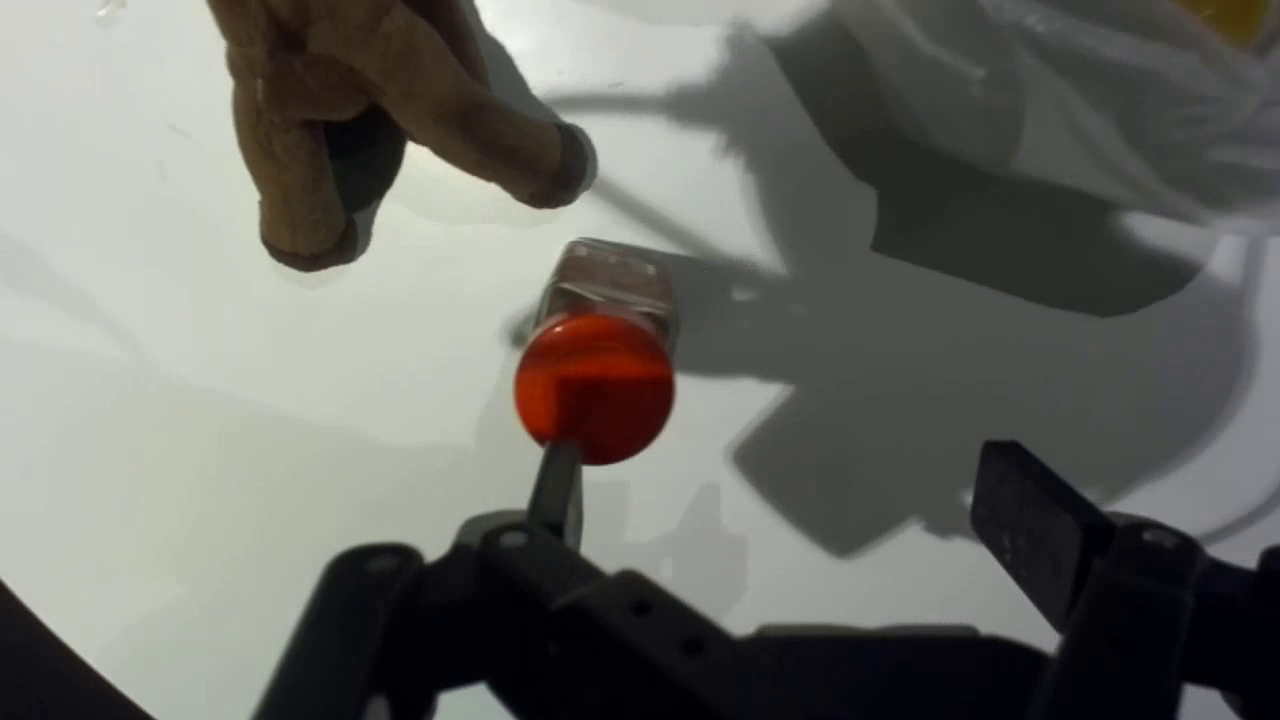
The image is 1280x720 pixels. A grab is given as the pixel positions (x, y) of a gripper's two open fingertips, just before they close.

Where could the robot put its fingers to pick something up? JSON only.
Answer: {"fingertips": [[498, 309], [698, 390]]}

